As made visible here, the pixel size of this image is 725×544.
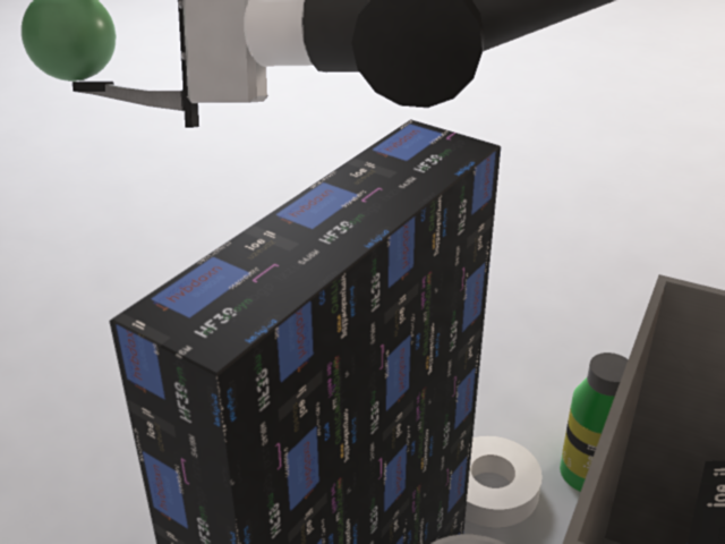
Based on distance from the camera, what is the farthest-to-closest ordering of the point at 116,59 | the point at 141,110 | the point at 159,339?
1. the point at 116,59
2. the point at 141,110
3. the point at 159,339

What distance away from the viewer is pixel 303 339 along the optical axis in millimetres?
335

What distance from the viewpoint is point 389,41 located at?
0.521m

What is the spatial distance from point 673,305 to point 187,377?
0.970 feet

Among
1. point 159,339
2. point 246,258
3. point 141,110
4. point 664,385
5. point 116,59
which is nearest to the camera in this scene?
point 159,339

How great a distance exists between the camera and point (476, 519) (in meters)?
0.620

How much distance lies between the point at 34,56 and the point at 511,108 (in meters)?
0.700

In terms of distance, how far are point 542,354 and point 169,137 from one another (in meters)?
0.576

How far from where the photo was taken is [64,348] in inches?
30.68

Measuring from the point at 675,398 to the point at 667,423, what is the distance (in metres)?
0.021

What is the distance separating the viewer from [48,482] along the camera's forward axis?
65.5cm

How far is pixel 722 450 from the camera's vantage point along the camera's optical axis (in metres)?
0.527

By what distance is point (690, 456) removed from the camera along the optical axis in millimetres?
540

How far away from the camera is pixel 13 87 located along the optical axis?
1.239m

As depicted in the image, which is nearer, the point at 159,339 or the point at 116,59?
the point at 159,339

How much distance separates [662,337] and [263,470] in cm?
26.6

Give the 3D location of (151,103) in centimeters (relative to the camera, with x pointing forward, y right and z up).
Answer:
(63.2, -15.0, 12.0)

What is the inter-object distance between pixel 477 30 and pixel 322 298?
24.1cm

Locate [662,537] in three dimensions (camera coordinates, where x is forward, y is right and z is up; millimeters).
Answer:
(585, 197, -175)

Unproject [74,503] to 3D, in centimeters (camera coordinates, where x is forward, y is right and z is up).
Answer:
(63.8, -20.7, -16.6)

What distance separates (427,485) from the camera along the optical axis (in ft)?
1.659

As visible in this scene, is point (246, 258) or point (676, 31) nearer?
point (246, 258)
